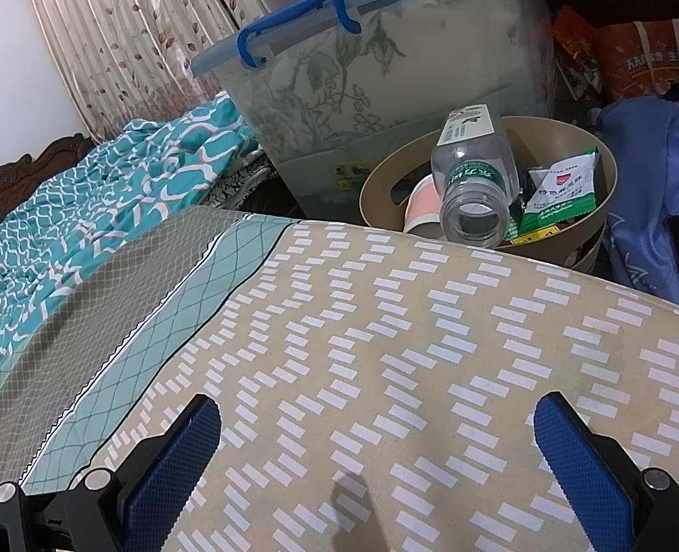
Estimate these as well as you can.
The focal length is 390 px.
How far does the patterned bedspread at (377,343) lie from the point of view of this shot (cm)? Say it as you would aloud. seventeen centimetres
From where the camera sits, does the white-green packet lie nearer than the surface at (508,275)? True or false? false
So how far away from us is the surface at (420,220) in this picture (cm)? Say it as you would aloud. twenty-nine centimetres
Any idea how far the surface at (58,283) is from the surface at (265,370) (cm)? Say it as you would aloud. fifty-six centimetres
Locate the pink cup with one point. (422,206)
